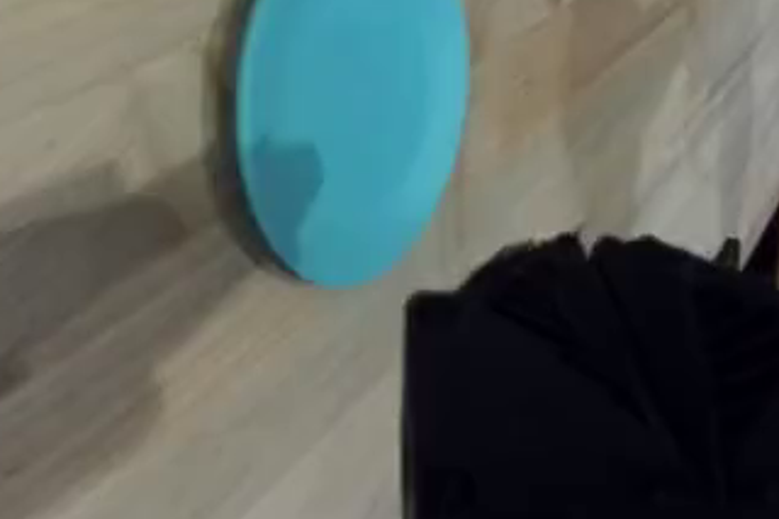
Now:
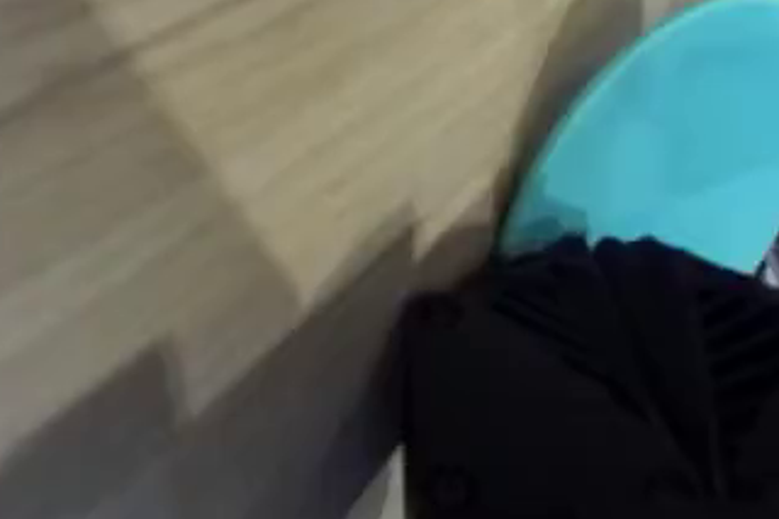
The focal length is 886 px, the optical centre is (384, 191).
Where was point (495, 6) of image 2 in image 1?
out of view
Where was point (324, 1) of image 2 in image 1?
out of view
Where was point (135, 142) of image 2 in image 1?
out of view
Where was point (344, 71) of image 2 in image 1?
out of view
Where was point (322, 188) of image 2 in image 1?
out of view
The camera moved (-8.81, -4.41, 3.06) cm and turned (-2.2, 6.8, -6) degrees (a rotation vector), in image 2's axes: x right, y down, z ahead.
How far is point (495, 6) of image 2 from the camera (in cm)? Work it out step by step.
Same point in image 1: out of view, so can't triangulate
Depth ≈ 15.4 cm
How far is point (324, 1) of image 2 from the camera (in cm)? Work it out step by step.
Same point in image 1: out of view, so can't triangulate
Depth ≈ 10.6 cm
